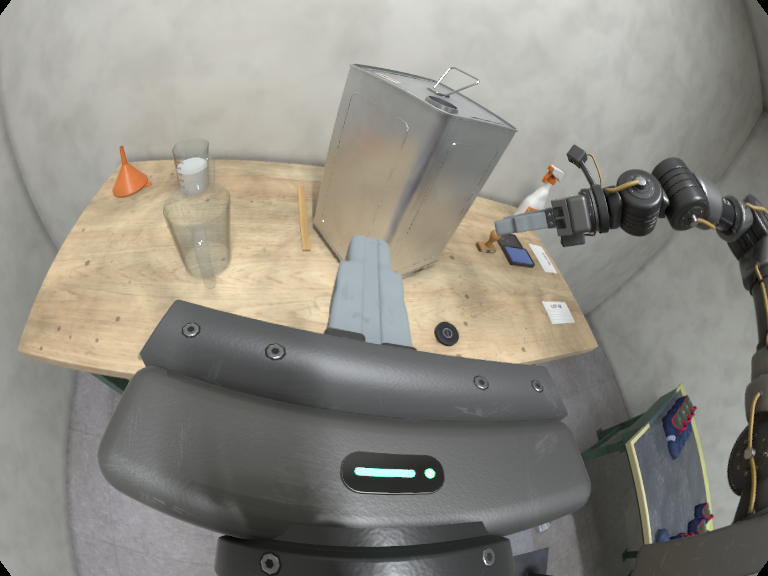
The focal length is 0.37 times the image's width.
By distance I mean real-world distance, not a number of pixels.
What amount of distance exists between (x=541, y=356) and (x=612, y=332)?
2376 mm

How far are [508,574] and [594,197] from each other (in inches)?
15.98

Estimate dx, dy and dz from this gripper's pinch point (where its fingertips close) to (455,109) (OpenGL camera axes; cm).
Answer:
(10.0, 20.7, -15.1)

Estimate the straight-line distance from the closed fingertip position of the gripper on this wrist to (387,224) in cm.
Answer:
28.4

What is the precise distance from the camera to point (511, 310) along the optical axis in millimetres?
666

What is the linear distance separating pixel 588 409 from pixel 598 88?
83.98 inches

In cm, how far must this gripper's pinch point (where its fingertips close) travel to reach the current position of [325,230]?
45.5

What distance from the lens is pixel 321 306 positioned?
20.08 inches

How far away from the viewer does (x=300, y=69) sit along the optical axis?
0.545m

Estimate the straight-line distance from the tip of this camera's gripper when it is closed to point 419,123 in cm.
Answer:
24.8

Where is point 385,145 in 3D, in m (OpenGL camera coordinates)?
(0.002, 0.200, -0.365)

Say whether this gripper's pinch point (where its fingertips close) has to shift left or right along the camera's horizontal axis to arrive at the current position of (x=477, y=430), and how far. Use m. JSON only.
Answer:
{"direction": "right", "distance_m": 0.030}

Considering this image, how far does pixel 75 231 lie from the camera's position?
0.389 metres

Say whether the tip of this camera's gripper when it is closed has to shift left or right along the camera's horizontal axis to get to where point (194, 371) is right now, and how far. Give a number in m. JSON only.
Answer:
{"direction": "left", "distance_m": 0.028}

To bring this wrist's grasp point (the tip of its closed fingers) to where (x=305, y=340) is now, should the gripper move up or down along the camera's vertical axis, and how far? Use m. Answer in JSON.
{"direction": "down", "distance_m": 0.031}

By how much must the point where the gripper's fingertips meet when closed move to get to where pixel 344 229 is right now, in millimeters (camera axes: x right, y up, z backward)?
(-65, 91, -369)

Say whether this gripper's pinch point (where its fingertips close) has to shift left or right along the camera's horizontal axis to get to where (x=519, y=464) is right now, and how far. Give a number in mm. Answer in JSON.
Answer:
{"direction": "right", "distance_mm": 39}

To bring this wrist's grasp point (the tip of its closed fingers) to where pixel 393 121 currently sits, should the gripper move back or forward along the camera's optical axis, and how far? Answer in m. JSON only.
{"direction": "forward", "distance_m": 0.186}

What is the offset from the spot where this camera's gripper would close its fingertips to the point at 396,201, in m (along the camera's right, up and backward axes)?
(0.027, 0.105, -0.240)

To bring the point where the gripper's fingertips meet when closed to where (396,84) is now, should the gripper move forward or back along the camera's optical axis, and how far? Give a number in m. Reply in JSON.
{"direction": "forward", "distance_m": 0.177}
